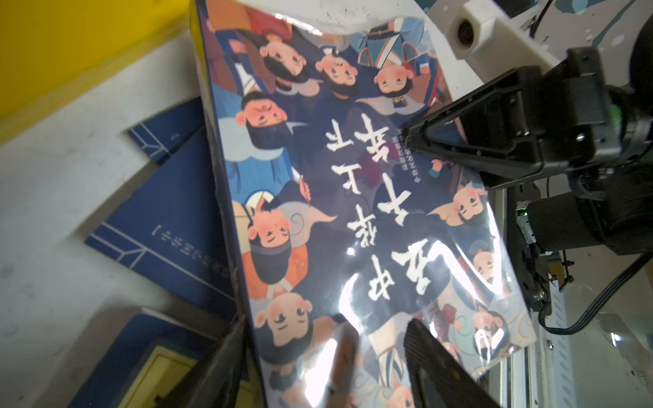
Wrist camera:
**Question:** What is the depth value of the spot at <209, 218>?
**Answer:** 11.8 cm

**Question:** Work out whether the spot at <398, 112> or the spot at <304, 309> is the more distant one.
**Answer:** The spot at <398, 112>

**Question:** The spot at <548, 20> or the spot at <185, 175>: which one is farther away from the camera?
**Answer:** The spot at <548, 20>

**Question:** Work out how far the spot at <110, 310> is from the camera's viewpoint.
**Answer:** 10.5 cm

